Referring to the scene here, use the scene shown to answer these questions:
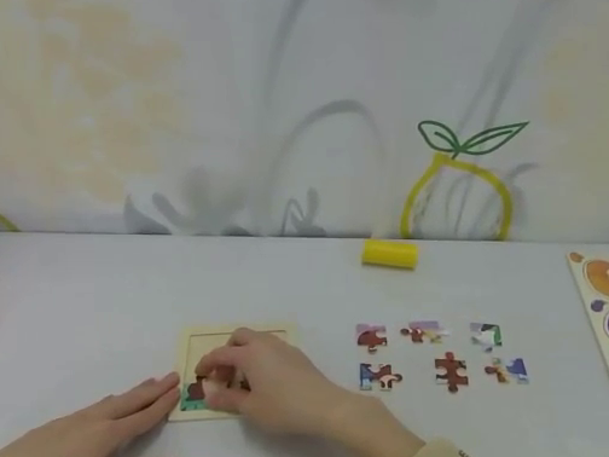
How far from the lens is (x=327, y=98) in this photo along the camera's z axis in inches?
22.19

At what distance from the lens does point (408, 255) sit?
0.606 metres

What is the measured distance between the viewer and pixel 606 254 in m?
0.623

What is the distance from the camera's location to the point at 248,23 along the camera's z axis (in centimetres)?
51.5

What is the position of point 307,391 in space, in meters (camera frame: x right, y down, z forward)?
(0.003, 0.132, 0.410)

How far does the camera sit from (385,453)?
0.372 meters

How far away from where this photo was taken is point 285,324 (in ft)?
1.818

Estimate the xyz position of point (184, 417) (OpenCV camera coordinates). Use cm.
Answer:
(-9.7, 17.1, 47.0)

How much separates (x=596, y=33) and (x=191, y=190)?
43.0 cm

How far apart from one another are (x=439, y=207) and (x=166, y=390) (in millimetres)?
361

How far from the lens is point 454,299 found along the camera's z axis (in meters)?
0.576

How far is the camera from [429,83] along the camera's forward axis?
1.820 ft

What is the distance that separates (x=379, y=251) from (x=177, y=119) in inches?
9.73

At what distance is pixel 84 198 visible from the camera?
0.629 meters

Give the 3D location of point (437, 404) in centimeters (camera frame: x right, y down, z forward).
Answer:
(11.6, 17.1, 47.7)
